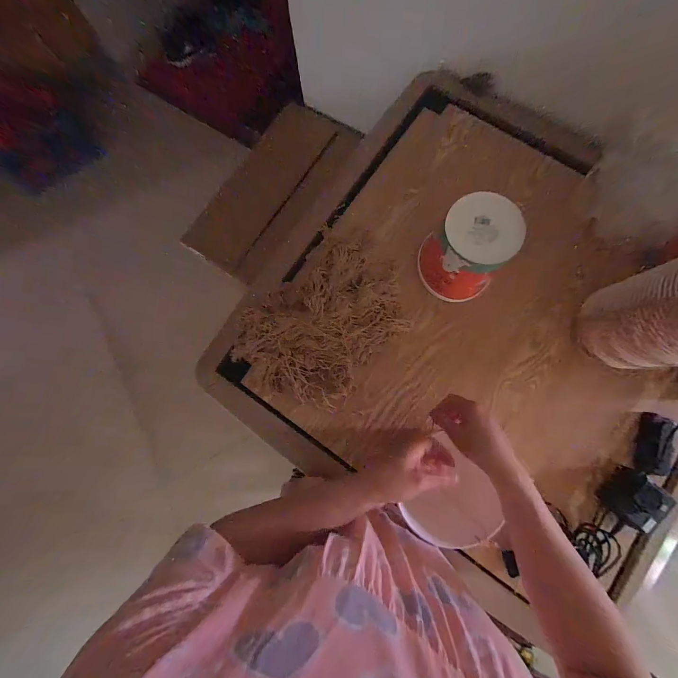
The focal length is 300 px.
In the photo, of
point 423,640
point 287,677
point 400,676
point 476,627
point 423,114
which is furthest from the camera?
point 423,114

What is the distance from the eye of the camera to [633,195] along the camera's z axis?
23.40 inches

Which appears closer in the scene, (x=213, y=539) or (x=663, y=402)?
(x=213, y=539)

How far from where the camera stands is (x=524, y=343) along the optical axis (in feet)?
1.936

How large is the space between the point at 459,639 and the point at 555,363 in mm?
508

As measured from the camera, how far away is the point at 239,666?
18.7 centimetres

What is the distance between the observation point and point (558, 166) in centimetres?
65.2

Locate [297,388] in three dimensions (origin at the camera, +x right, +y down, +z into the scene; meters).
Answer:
(-0.080, 0.095, 0.572)

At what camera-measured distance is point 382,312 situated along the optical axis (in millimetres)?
573

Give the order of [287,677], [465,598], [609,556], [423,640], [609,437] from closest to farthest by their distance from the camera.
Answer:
1. [287,677]
2. [423,640]
3. [465,598]
4. [609,556]
5. [609,437]

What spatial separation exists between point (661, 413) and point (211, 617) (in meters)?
0.782

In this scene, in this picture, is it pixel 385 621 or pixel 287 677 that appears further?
pixel 385 621

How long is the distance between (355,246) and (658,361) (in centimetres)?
55.7

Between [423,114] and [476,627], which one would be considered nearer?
[476,627]

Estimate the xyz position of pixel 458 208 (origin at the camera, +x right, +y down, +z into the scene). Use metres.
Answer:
(0.197, -0.215, 0.488)

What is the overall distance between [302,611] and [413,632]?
94 mm

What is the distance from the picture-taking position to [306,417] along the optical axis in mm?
575

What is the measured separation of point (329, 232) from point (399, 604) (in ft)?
1.948

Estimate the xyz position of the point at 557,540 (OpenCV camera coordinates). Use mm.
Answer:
(244, 225, 332)

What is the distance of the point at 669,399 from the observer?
55.3 centimetres

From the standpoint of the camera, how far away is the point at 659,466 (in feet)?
1.755

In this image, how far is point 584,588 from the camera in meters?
0.306

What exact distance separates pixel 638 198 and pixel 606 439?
0.476 metres
